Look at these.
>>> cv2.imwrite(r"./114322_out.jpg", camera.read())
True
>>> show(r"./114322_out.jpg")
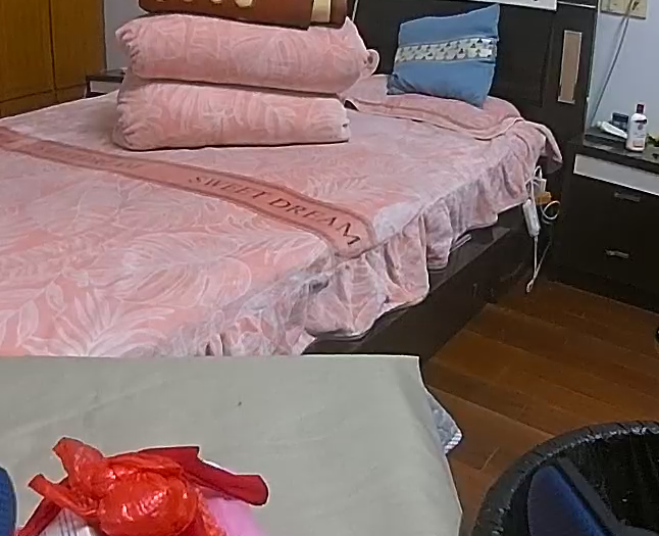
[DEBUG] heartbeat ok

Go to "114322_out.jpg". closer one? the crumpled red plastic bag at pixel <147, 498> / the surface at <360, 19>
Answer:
the crumpled red plastic bag at pixel <147, 498>
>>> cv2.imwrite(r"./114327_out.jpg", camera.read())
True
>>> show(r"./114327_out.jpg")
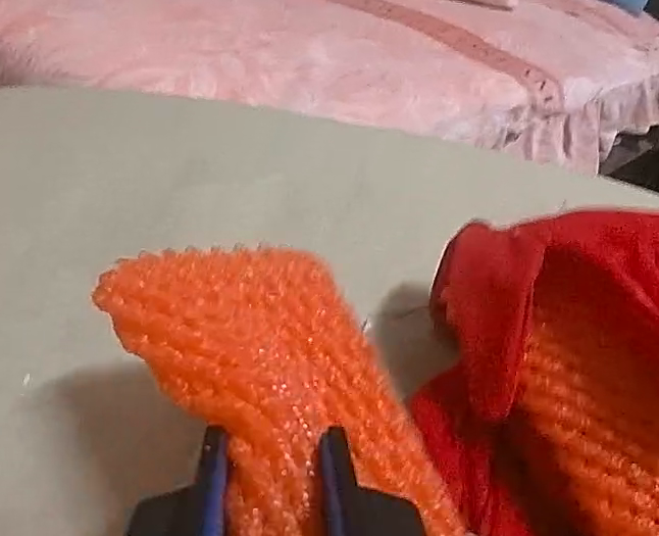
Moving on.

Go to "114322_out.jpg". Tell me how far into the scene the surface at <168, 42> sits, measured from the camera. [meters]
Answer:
1.45 m
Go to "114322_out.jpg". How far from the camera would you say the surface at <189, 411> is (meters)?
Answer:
0.54 m
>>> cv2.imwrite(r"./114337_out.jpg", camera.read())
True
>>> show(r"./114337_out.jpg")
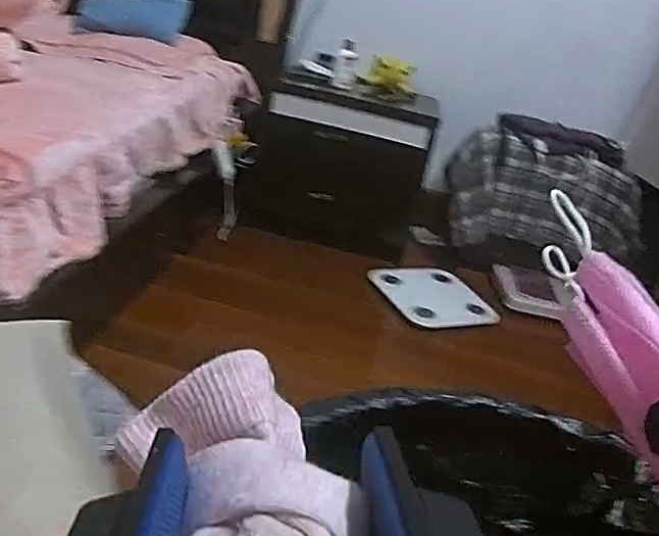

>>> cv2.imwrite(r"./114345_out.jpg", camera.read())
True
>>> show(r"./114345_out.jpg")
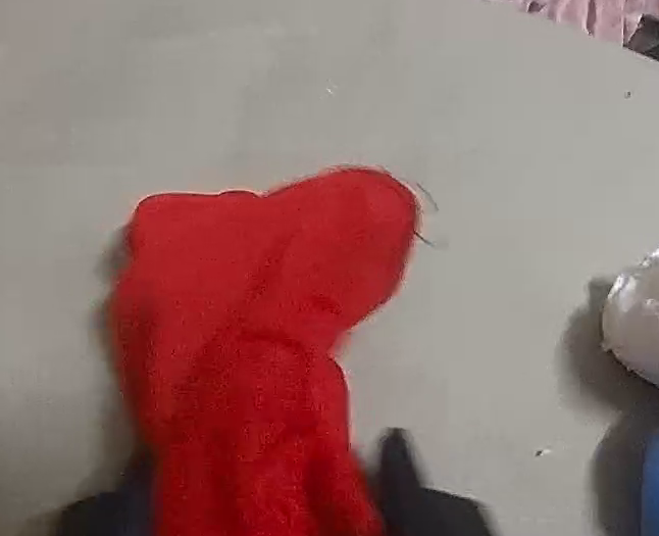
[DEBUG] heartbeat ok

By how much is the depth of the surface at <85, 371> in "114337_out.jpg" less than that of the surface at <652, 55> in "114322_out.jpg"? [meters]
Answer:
1.42 m
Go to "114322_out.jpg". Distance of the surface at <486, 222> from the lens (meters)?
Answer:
1.64 m
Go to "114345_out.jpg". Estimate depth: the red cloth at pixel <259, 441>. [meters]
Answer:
0.11 m
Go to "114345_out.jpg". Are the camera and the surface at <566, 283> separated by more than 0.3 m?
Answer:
no
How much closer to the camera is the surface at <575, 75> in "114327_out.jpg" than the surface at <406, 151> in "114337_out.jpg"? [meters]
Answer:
0.70 m
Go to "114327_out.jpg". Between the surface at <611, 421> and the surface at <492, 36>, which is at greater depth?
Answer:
the surface at <492, 36>
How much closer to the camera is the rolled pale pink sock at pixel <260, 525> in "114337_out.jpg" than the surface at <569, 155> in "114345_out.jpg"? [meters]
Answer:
0.15 m
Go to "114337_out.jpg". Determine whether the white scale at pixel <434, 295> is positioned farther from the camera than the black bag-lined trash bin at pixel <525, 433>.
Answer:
yes
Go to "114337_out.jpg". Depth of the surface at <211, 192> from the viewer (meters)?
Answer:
1.72 m
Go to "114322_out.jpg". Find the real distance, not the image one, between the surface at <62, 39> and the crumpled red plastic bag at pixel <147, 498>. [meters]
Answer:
3.68 m
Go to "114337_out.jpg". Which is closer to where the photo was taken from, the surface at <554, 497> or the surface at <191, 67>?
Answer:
the surface at <554, 497>
